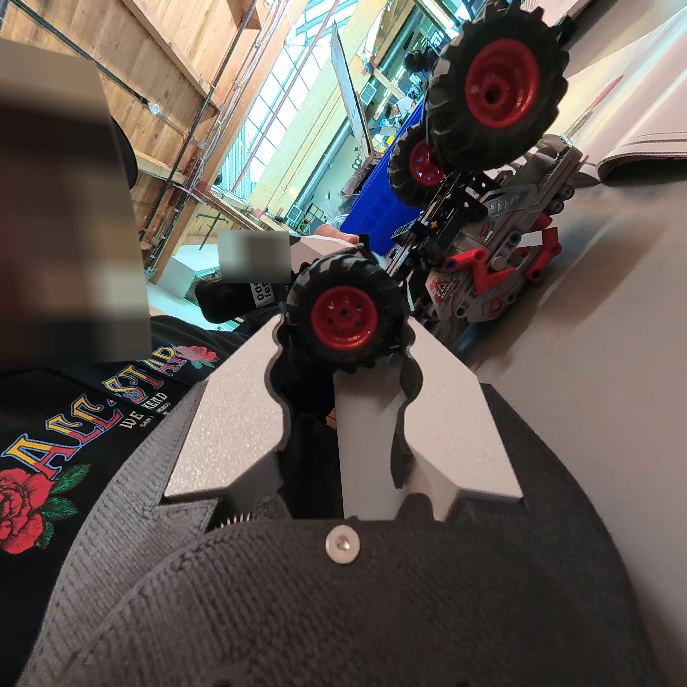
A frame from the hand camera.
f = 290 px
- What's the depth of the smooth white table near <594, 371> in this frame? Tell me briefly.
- 4.6 inches.
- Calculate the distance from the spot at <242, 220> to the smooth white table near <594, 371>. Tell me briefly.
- About 221.1 inches apart.
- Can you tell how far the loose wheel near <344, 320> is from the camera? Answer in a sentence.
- Its depth is about 5.2 inches.
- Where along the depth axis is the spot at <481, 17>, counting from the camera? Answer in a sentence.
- It's about 4.3 inches away.
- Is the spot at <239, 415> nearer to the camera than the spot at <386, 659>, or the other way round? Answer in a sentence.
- The spot at <386, 659> is closest.
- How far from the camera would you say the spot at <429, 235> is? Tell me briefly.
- Somewhere near 6.3 inches.
